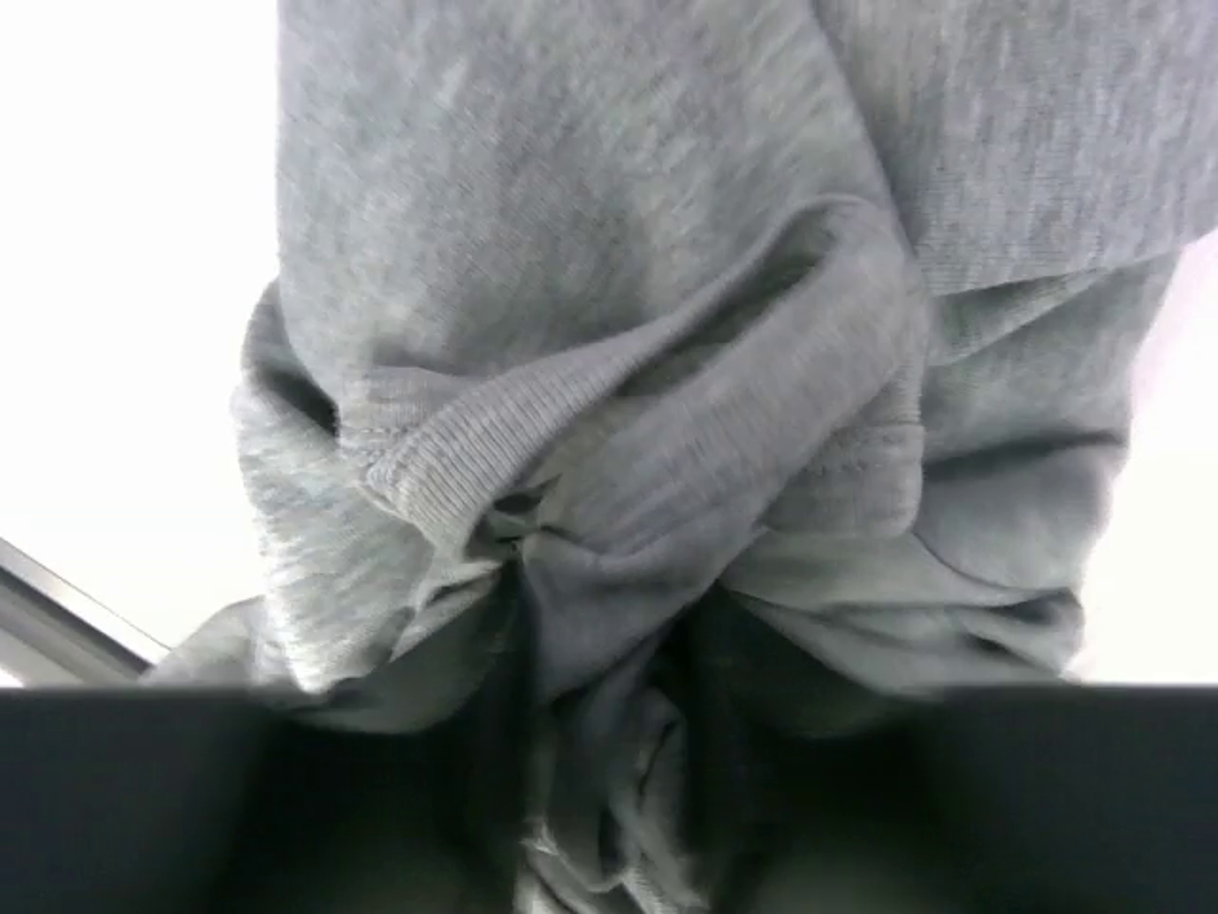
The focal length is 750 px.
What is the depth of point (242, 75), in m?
0.136
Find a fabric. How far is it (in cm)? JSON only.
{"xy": [661, 299], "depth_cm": 11.3}
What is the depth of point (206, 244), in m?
0.148
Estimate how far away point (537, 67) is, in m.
0.103
